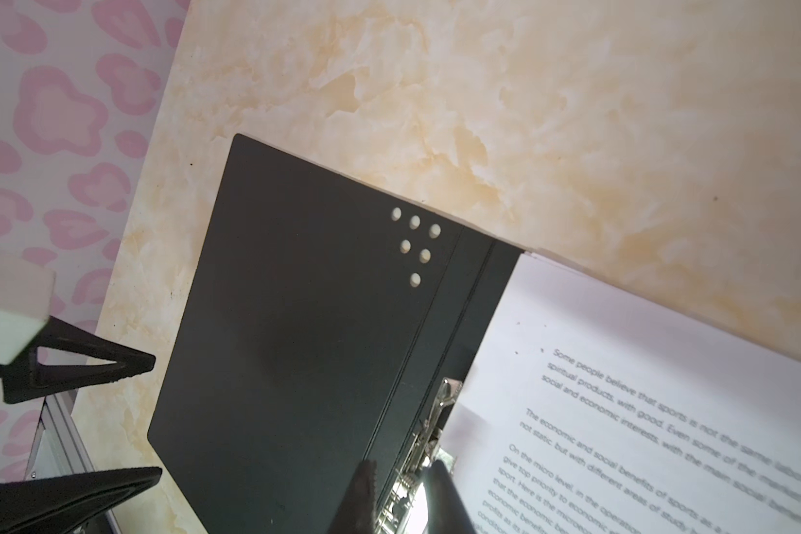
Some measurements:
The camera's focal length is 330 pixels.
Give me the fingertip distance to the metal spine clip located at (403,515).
Approximately 12.5 centimeters.

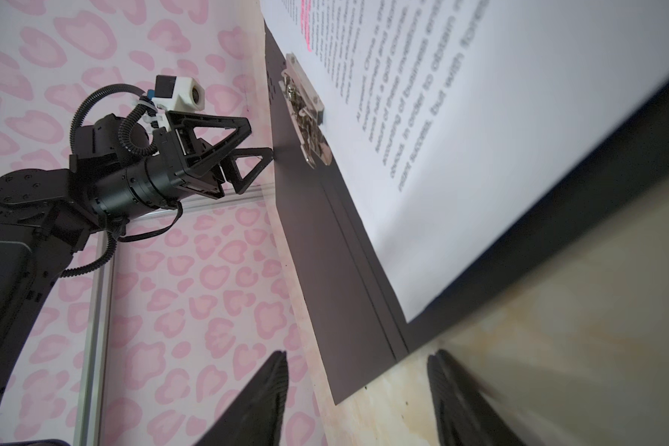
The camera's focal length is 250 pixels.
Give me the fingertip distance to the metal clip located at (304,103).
Approximately 14.6 centimeters.

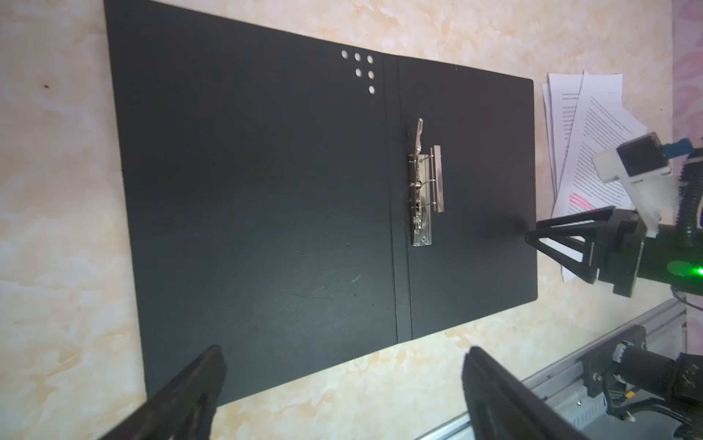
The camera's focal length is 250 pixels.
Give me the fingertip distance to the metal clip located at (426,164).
Approximately 23.8 centimeters.

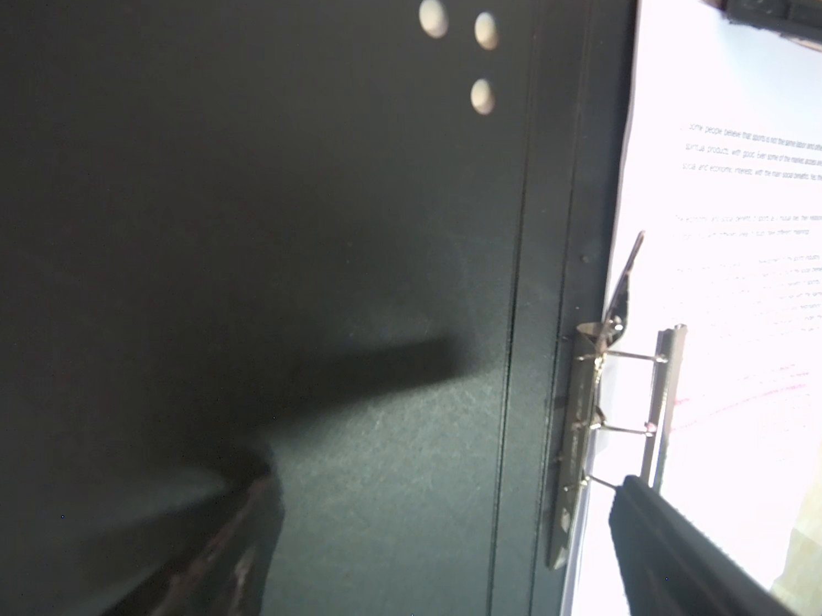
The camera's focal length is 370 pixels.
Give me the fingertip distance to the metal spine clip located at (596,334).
Approximately 7.1 centimeters.

